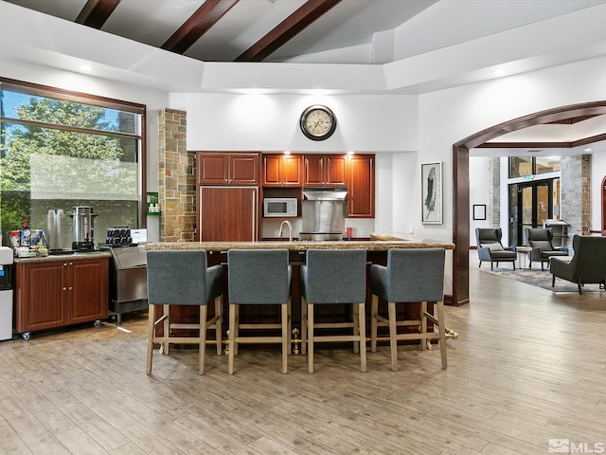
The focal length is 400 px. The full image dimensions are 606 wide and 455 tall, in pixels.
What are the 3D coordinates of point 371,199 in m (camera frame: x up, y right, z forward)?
(0.47, 1.17, 6.74)

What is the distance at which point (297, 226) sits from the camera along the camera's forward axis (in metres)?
6.86

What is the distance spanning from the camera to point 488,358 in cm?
362

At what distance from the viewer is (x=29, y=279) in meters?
4.32

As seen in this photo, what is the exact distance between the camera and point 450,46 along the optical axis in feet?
17.6

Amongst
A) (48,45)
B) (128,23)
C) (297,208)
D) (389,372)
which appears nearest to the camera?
(389,372)

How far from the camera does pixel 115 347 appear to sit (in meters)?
4.04

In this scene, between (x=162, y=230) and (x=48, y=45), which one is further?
(x=162, y=230)

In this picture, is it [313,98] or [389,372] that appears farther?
[313,98]

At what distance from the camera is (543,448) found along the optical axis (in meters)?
2.19

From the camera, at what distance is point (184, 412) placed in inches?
102

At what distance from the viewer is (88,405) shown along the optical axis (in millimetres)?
2717

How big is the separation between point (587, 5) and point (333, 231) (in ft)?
14.2

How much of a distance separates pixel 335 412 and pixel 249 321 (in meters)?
1.46

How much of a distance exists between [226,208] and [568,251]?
28.1 ft

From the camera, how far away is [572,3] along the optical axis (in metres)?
4.58

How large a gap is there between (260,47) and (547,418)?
588 centimetres

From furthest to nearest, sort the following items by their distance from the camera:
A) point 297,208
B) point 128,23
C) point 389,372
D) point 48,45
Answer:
point 297,208 → point 128,23 → point 48,45 → point 389,372

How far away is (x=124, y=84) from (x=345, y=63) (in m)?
3.64

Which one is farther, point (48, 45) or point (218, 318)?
point (48, 45)

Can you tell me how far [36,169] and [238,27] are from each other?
335cm

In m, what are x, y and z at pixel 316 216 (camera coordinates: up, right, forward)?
(0.18, 0.23, 6.67)

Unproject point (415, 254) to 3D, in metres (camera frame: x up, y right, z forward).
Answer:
(-0.22, 0.93, 3.29)
